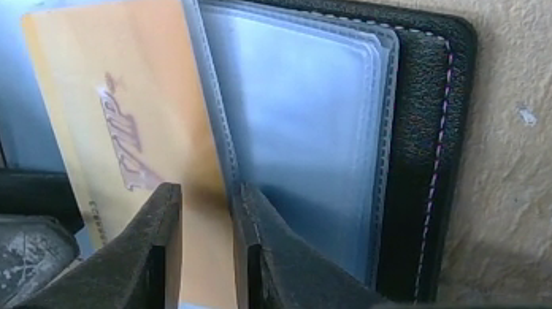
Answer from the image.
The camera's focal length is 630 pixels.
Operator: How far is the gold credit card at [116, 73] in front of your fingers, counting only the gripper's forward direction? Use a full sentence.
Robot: In the pointing direction, the distance still to close between the jaws and the gold credit card at [116, 73] is 26 mm.
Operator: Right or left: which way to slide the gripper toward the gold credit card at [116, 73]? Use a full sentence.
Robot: Measured against the claw, the gold credit card at [116, 73] lies left.
